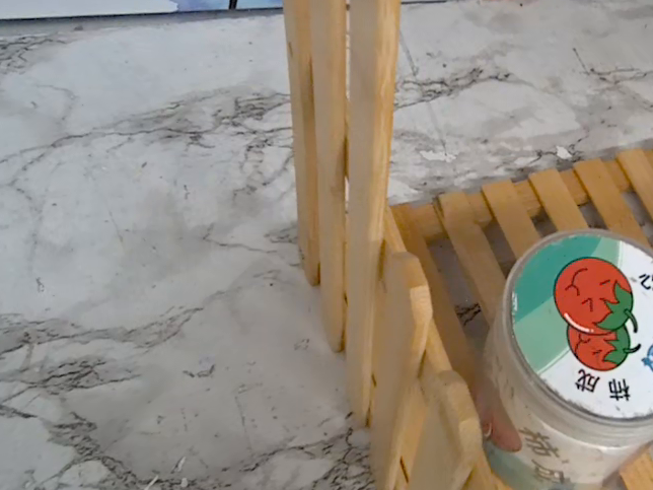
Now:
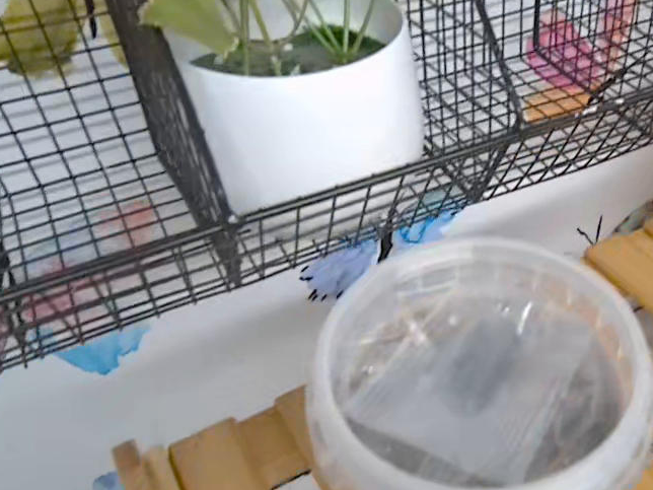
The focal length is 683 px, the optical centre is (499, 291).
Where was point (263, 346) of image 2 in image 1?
out of view
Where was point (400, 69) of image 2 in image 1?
out of view
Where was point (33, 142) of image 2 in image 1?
out of view
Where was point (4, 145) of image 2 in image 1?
out of view
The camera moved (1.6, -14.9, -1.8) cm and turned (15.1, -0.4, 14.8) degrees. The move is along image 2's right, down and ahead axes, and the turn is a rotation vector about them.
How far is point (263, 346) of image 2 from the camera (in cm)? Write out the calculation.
In image 1: out of view, so can't triangulate
Depth by eye: about 46.5 cm
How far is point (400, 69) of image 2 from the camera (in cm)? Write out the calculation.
In image 1: out of view, so can't triangulate
Depth by eye: about 25.6 cm
